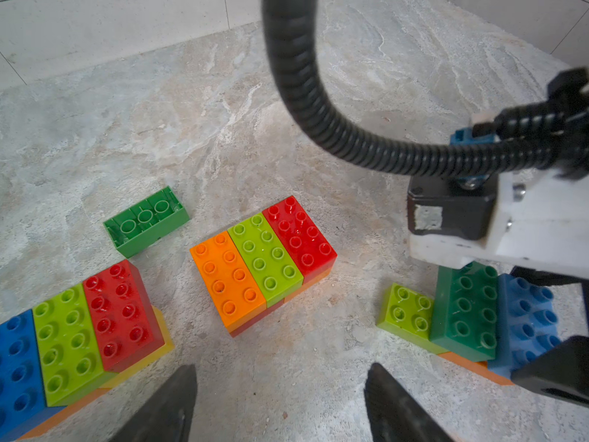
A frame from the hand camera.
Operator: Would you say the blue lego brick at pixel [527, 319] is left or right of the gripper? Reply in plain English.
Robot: My answer: right.
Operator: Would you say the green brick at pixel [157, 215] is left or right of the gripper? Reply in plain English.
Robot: My answer: left.
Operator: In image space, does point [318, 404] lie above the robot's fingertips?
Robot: No.
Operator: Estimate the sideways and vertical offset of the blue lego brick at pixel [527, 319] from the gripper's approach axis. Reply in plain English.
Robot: Shift 15 cm right and 3 cm down.
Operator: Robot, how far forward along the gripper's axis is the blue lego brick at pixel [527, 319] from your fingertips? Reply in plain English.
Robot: Still 5 cm.
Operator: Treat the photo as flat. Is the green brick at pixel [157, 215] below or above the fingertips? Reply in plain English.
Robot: The green brick at pixel [157, 215] appears above the fingertips in the photo.
